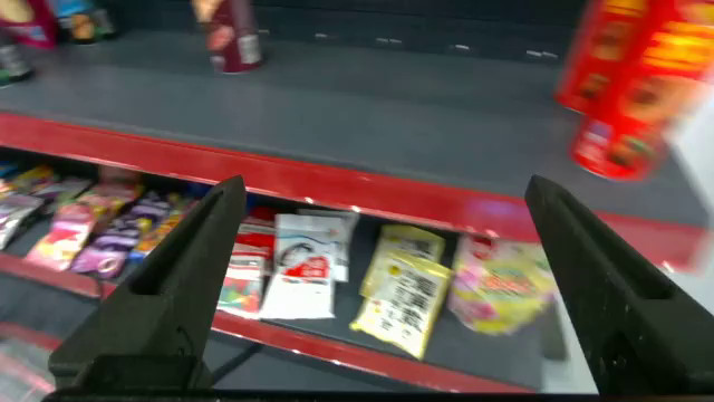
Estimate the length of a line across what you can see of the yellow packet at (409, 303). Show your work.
Physical size: about 12.3 cm
Endpoints: (374, 291), (437, 314)
Size in pixels = sqrt((437 - 374)^2 + (314 - 291)^2) = 67 px
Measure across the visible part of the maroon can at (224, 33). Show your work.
Physical size: about 6.3 cm
Endpoints: (208, 38), (254, 26)
Size in pixels = sqrt((254 - 208)^2 + (38 - 26)^2) = 48 px
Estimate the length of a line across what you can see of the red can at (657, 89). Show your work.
Physical size: about 5.8 cm
Endpoints: (618, 67), (688, 106)
Size in pixels = sqrt((688 - 618)^2 + (106 - 67)^2) = 80 px
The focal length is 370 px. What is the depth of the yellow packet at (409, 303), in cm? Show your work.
Depth = focal length * physical size / size in pixels = 370 * 12.3 / 67 = 67.9 cm
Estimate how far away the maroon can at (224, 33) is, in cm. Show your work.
Depth = focal length * physical size / size in pixels = 370 * 6.3 / 48 = 48.6 cm
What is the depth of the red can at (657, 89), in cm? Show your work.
Depth = focal length * physical size / size in pixels = 370 * 5.8 / 80 = 26.8 cm
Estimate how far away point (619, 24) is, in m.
0.356
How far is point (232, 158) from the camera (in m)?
0.379
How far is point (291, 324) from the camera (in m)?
0.691
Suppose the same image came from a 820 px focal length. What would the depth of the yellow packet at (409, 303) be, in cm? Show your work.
Depth = focal length * physical size / size in pixels = 820 * 12.3 / 67 = 150.5 cm
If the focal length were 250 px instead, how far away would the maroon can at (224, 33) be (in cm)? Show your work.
Depth = focal length * physical size / size in pixels = 250 * 6.3 / 48 = 32.8 cm
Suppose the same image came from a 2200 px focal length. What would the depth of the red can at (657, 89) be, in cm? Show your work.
Depth = focal length * physical size / size in pixels = 2200 * 5.8 / 80 = 159.5 cm
